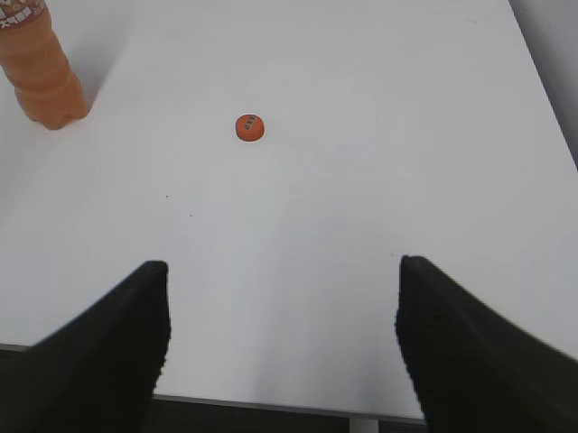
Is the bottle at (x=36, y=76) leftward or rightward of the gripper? left
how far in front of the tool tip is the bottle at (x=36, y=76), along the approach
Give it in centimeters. around 33.1 centimeters
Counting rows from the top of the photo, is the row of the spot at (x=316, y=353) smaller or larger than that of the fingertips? larger
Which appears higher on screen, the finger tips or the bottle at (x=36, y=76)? the bottle at (x=36, y=76)
